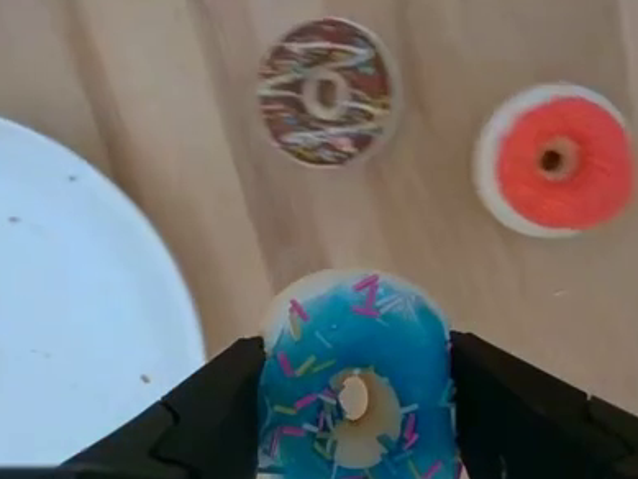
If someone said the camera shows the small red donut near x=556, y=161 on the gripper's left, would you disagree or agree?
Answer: disagree
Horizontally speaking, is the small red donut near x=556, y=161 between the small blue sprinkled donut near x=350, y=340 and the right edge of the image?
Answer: yes
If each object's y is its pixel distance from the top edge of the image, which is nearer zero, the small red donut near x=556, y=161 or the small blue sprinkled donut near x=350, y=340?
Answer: the small red donut
